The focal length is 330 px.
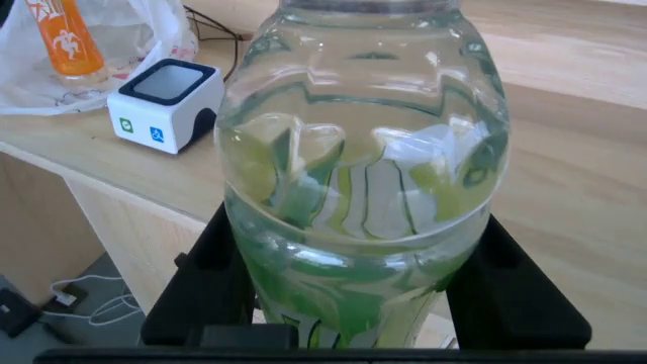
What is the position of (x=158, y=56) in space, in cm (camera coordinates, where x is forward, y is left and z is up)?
(53.0, 26.8, 19.8)

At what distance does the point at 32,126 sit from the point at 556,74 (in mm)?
781

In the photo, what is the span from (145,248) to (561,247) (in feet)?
1.492

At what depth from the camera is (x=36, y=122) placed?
439mm

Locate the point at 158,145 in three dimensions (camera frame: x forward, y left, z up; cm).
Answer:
(39.6, 20.0, 4.1)

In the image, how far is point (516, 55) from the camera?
1.828 ft

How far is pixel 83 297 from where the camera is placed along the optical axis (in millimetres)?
1280

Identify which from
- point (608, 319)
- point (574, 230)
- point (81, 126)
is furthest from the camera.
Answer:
point (81, 126)

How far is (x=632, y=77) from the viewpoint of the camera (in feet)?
1.688

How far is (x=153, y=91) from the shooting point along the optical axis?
0.403 meters

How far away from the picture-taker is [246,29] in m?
0.750

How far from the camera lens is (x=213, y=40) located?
73.2cm

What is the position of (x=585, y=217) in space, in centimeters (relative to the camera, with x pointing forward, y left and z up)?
(36.5, -28.5, -4.2)

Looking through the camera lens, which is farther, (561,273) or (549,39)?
(549,39)

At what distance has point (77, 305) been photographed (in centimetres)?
125.8

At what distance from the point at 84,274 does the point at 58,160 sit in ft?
4.076

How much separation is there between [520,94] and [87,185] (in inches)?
25.58

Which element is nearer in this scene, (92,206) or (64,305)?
(92,206)

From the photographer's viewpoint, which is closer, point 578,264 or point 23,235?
point 578,264

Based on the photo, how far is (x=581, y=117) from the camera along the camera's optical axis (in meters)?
0.530

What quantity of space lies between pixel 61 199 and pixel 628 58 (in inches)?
60.90

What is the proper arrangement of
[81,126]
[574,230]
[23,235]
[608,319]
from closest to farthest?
[608,319] < [574,230] < [81,126] < [23,235]

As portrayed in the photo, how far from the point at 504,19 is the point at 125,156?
591 mm
